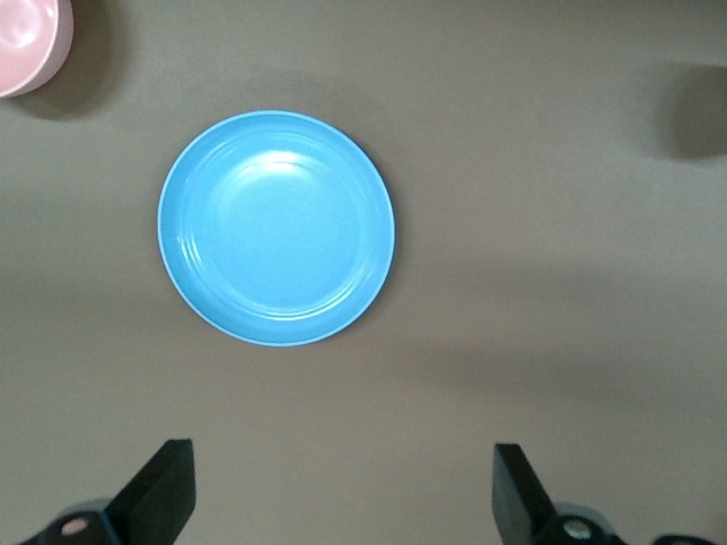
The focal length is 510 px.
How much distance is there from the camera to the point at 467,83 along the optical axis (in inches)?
16.55

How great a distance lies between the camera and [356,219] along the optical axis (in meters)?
0.441

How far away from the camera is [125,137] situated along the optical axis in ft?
1.454

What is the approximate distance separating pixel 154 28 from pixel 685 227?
1.594 feet

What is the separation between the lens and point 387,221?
43.2 cm

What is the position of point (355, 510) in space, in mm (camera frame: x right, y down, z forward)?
(-8, 238, 508)

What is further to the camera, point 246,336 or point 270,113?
point 246,336

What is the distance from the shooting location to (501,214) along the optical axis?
0.441 meters

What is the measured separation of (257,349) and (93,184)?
0.205m

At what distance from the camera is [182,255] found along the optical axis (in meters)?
0.445

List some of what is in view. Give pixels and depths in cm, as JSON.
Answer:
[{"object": "blue plate", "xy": [276, 229], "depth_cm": 44.8}]

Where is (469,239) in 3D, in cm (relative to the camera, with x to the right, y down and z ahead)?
(9.4, -2.9, 44.8)

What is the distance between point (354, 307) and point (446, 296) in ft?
0.277

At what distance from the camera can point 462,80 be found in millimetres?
420

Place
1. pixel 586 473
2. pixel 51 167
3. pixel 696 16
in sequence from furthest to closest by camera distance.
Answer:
1. pixel 586 473
2. pixel 51 167
3. pixel 696 16

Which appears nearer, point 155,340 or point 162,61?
point 162,61

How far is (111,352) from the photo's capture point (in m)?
0.485

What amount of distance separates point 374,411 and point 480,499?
0.142 metres
